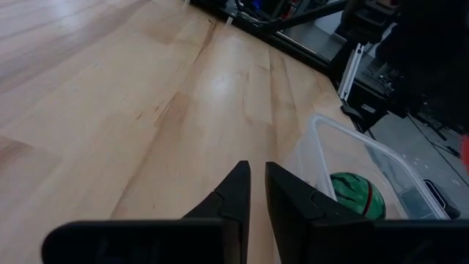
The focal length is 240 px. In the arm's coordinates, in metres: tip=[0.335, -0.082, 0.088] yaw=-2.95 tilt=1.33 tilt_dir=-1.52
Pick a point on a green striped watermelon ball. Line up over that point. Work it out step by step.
Green striped watermelon ball: pixel (357, 193)
Going straight down, the gripper lands at: (185, 262)
Offset right in the picture ≈ 0.116 m
Offset up in the picture ≈ 0.052 m
Picture right, in the arm's axes = (cos(yaw), sin(yaw)) = (cos(-2.95), sin(-2.95)) = (-0.982, -0.190)
Picture up, in the arm's axes = (-sin(yaw), cos(yaw)) = (0.190, -0.982)
Move = offset right × picture right + offset up × picture up = 0.116 × (-0.982, -0.190) + 0.052 × (0.190, -0.982) = (-0.104, -0.073) m
Goal = tip + move = (0.335, -0.082) + (-0.104, -0.073) = (0.231, -0.155) m
Distance to move = √((-0.104)² + (-0.073)²) = 0.127 m
Lined up already (within 0.02 m)? 0.127 ≥ 0.02, so no
